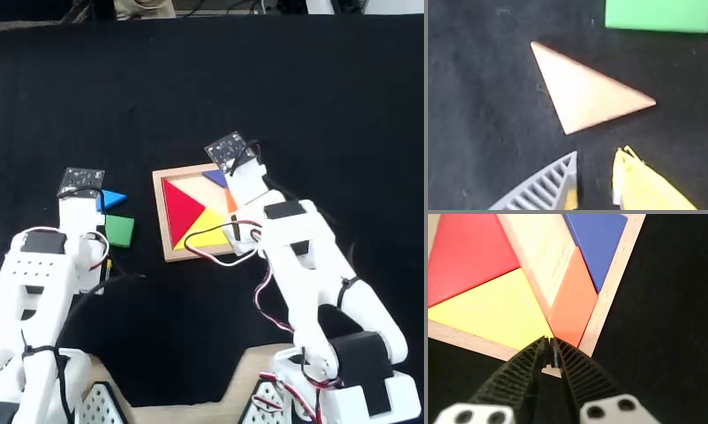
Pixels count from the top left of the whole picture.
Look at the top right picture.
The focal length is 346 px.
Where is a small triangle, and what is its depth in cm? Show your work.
Pixel: (588, 93)
Edge pixels: (564, 133), (594, 70)
Size in pixels = √((594 − 564)² + (133 − 70)²) = 70 px
Physical size ≈ 2.7 cm
Distance from the camera = focal length × physical size / size in pixels = 346 × 2.7 / 70 = 13.3 cm
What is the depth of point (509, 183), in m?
0.147
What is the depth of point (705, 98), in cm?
13.6
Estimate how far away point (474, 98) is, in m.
0.136
